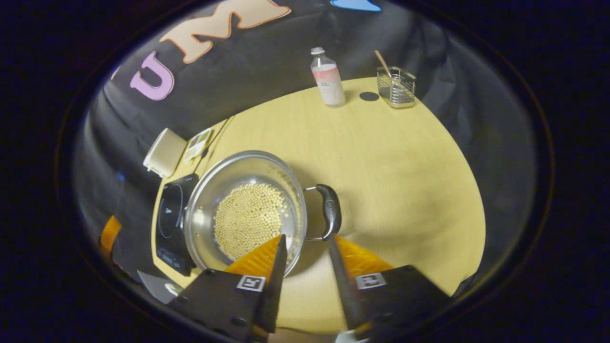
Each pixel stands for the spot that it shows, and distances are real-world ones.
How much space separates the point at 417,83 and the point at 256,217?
0.72 metres

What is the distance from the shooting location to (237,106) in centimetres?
51.2

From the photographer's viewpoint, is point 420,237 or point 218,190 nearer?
point 420,237

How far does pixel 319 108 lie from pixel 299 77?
170mm

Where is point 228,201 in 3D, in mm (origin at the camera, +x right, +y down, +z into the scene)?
(-177, 69, 320)

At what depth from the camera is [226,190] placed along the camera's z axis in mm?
320

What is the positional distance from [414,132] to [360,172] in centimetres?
17.1

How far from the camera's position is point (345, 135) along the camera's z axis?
1.026 feet

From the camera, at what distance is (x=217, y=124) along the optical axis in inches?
22.52

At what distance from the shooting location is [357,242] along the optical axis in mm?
210

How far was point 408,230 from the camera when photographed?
189 millimetres

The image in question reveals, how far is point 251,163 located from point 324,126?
0.19m

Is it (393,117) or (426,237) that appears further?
(393,117)

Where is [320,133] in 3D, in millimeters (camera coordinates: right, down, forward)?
(35, -111, 339)

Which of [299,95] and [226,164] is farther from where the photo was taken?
[299,95]

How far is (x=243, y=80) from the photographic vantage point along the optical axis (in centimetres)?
39.5

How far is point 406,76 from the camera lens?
0.22 m

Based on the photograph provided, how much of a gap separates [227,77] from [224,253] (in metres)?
0.58

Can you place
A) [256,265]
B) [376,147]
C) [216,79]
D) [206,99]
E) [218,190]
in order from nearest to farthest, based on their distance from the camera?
[256,265] → [376,147] → [218,190] → [216,79] → [206,99]

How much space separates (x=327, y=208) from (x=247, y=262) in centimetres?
11.4

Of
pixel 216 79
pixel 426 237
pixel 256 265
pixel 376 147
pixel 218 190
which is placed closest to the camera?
pixel 256 265

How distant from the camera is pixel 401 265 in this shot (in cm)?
16.5

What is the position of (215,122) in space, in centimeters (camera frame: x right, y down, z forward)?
(-40.5, -27.0, 56.4)
